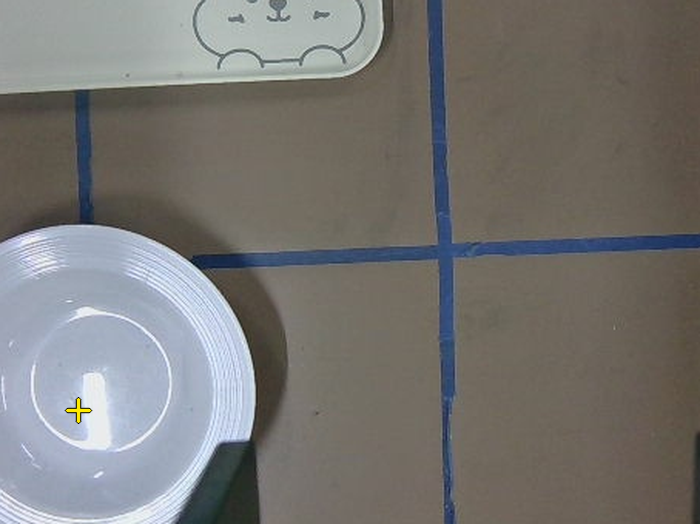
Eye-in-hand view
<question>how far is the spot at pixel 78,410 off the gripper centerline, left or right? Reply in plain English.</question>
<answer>Laterally, the spot at pixel 78,410 lies away from the gripper tips by 24.5 centimetres to the left.</answer>
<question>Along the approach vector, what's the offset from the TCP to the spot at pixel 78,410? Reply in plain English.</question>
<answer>The approach depth from the fingertips to the spot at pixel 78,410 is about 31.6 centimetres.</answer>
